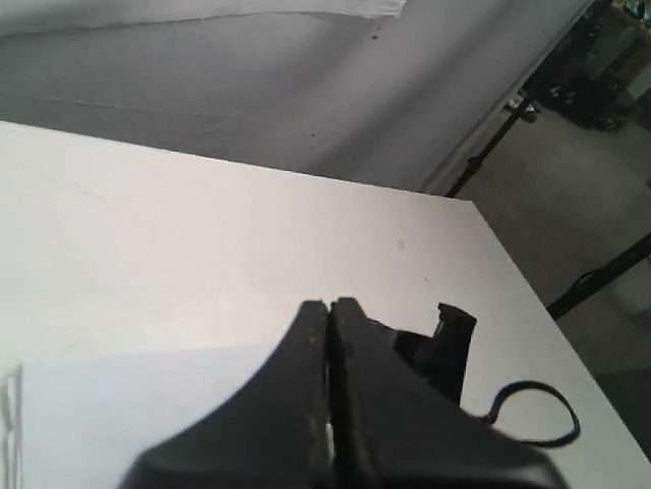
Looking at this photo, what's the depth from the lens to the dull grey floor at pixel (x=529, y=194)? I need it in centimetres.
355.3 centimetres.
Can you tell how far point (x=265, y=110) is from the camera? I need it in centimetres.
Its depth is about 107.4 centimetres.
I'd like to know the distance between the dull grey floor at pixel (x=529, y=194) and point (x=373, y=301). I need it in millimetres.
My estimate is 3187 millimetres.
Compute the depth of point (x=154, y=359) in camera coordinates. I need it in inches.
18.7 inches or so.
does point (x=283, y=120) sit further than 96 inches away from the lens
no
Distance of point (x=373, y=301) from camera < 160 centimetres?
yes
